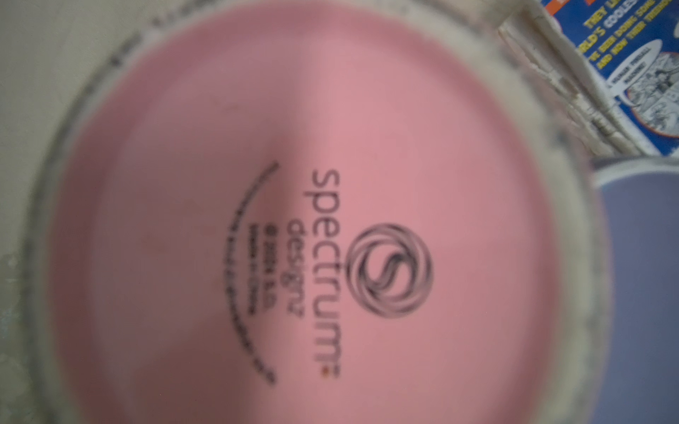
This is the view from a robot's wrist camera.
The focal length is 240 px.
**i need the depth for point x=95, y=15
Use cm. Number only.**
16.7

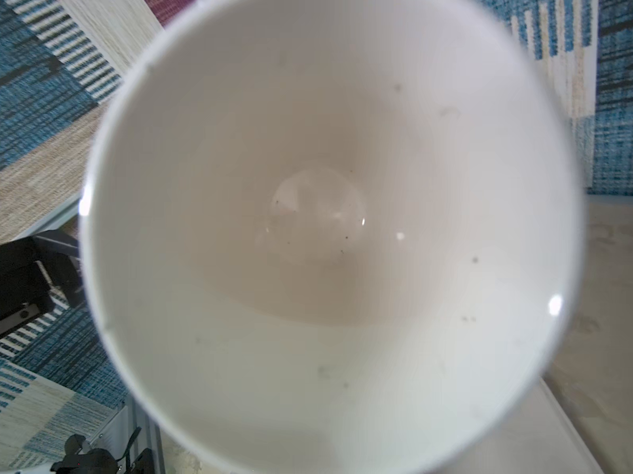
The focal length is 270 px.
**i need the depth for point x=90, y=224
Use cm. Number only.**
5.6

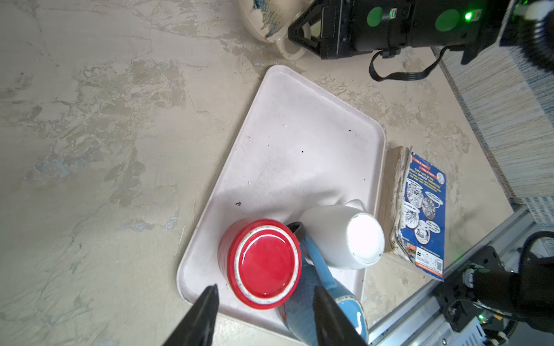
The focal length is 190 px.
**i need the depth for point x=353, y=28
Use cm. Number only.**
21.2

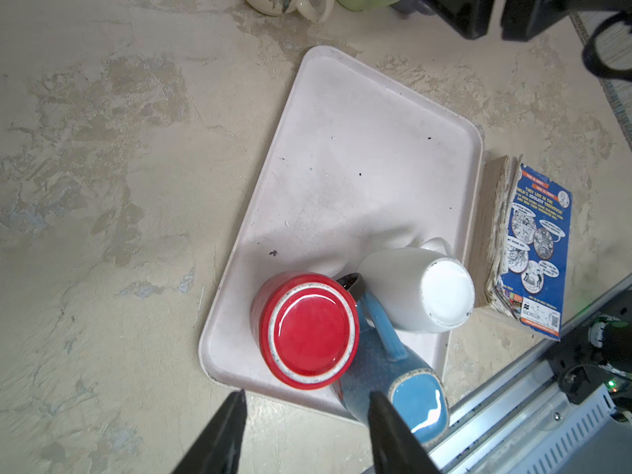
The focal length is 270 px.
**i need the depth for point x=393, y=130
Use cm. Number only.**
35.1

